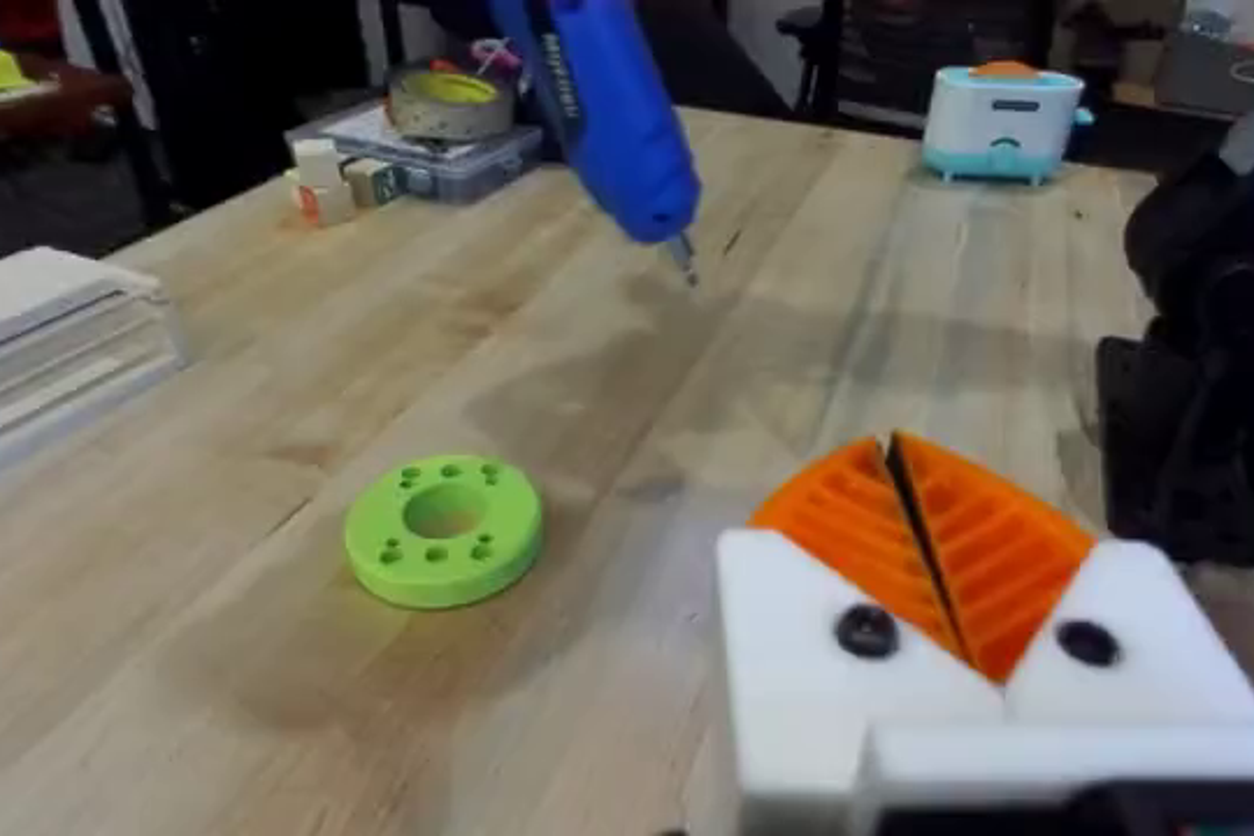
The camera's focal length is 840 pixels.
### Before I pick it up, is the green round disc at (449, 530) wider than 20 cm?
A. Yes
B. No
B. No

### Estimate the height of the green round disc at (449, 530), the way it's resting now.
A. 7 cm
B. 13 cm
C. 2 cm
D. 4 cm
C. 2 cm

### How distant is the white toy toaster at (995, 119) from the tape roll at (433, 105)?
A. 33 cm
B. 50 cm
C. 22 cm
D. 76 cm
B. 50 cm

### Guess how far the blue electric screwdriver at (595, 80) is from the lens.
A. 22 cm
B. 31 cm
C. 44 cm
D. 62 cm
B. 31 cm

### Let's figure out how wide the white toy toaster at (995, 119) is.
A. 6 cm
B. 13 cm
B. 13 cm

